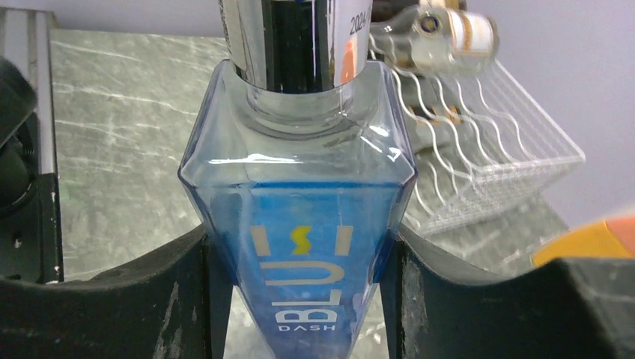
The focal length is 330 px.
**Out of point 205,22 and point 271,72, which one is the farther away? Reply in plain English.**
Of point 205,22 and point 271,72, the camera is farther from point 205,22.

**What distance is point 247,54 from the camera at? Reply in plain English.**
Seen from the camera, point 247,54 lies at a depth of 0.074 m.

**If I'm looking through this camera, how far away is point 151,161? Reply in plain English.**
The z-distance from the camera to point 151,161 is 0.368 m.

